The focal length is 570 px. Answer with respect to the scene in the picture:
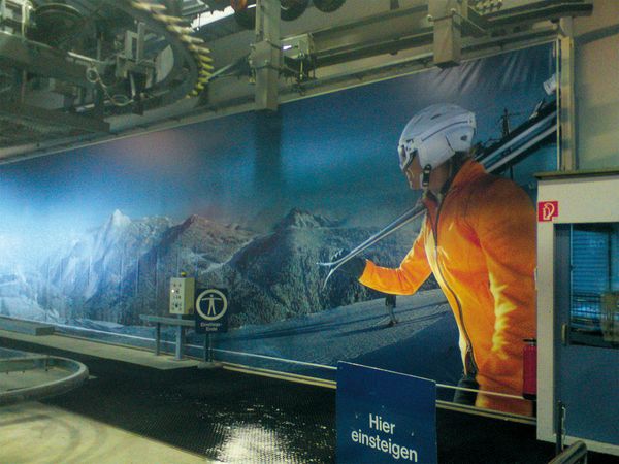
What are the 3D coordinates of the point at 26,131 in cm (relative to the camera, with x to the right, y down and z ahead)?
(-370, -132, 741)

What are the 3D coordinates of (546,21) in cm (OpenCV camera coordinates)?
(223, -199, 534)

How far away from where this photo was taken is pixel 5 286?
39.9 ft

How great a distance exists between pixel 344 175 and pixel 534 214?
2.33 metres

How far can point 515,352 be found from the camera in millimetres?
5266

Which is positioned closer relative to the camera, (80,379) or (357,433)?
(357,433)

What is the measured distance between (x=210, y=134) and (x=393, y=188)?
326cm

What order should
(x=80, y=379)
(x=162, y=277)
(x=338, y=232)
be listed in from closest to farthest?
1. (x=80, y=379)
2. (x=338, y=232)
3. (x=162, y=277)

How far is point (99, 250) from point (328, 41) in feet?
19.5

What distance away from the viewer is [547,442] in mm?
4566

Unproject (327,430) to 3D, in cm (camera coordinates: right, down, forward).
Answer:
(16, 173, 493)

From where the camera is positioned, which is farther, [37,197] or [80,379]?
[37,197]

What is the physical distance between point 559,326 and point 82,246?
8615 millimetres

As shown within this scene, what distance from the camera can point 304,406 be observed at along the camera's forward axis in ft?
18.8

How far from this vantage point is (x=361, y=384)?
258 centimetres

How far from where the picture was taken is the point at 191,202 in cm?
855

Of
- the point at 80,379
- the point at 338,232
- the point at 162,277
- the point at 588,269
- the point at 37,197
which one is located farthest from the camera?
the point at 37,197

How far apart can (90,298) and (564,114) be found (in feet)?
27.4

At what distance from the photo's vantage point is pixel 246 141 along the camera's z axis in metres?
7.89

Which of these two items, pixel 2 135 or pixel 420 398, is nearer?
pixel 420 398

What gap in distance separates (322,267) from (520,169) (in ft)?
8.64

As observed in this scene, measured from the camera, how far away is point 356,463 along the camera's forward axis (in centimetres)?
255

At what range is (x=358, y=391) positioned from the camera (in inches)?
102
